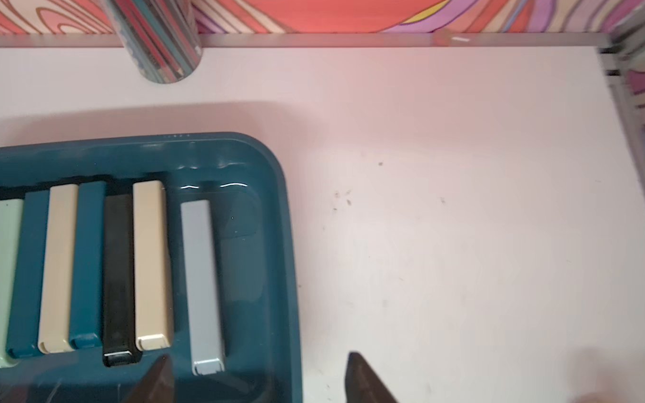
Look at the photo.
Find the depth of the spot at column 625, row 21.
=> I'd say 456 millimetres.
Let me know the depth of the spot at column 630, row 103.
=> About 443 millimetres from the camera.
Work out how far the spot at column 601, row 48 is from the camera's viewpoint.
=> Estimated at 464 millimetres.
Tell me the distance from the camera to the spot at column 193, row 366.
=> Close to 267 millimetres.
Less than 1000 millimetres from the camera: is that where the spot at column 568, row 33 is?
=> yes
